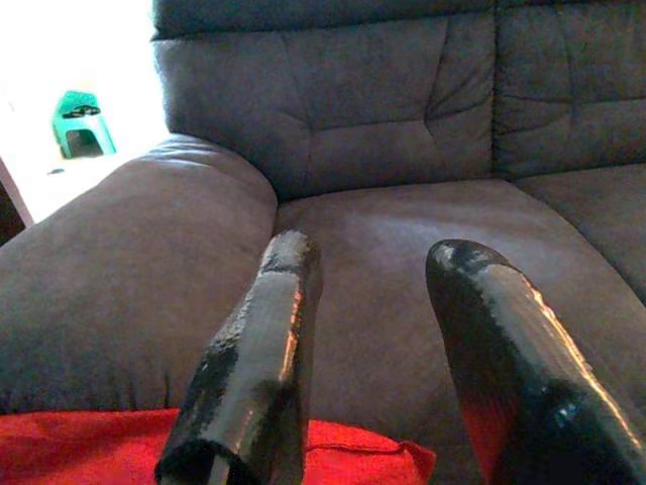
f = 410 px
> Compute the norm of the vector from point (323, 222) to point (278, 259). [m] A rough figure will do.
Around 0.61 m
> i need the depth for point (382, 393)
[m] A rough figure will do.
Around 0.41 m
> Checking: how far is point (62, 257) from my camera right now in m? A rough figure will do.
Around 0.40 m
> Please report the distance between the lens and point (399, 343). [m] A rough figure will do.
Around 0.45 m
> Length of the straight line joining point (267, 173) and point (382, 393) in m? A rough figure will do.
Around 0.51 m
